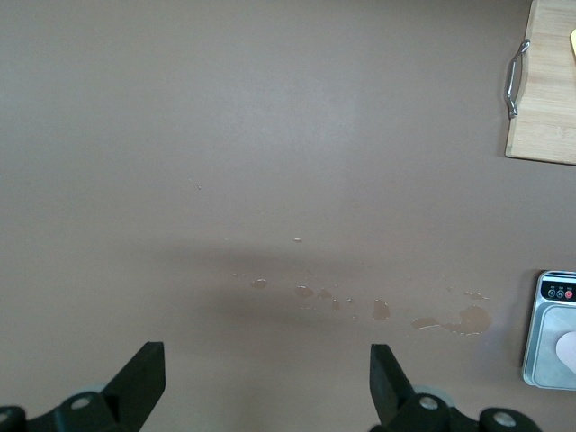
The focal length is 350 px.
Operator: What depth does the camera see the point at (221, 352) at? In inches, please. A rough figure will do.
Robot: approx. 23 inches
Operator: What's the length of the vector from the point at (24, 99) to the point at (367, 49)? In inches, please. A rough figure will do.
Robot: approx. 21 inches
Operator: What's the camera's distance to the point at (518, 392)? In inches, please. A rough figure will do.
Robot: approx. 24 inches
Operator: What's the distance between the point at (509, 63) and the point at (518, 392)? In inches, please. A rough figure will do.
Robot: approx. 22 inches
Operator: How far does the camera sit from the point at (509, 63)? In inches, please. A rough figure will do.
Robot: approx. 21 inches
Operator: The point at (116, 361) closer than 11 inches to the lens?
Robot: no
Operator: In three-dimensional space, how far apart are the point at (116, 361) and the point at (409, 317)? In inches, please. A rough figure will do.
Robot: approx. 20 inches
